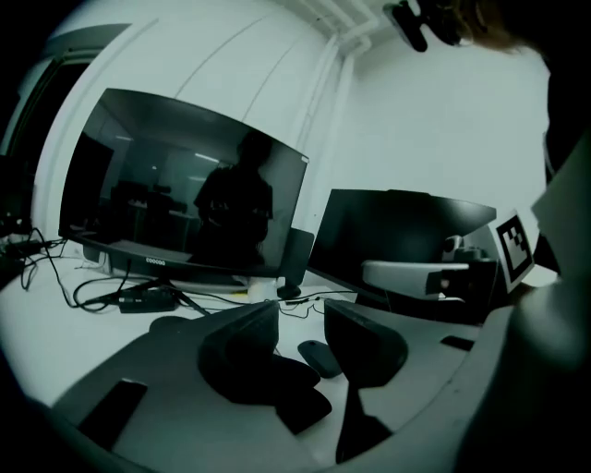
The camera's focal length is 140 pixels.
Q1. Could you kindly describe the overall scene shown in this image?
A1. The image is a wide-angle view of a white desk against pale walls, with two dark screens, a computer mouse and several black cables. The dark jaws of a gripper extend into the foreground, and a person's silhouette is reflected in the screen on the left. A black-and-white square marker is visible on the right.

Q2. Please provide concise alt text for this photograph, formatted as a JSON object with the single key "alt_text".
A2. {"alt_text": "Wide-angle view past a gripper's dark jaws toward a white desk with two dark screens, a computer mouse and cables."}

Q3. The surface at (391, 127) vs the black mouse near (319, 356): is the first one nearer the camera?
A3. No

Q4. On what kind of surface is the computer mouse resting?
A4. On a white desk.

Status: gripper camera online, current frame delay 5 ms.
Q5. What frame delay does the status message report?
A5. 5 ms.

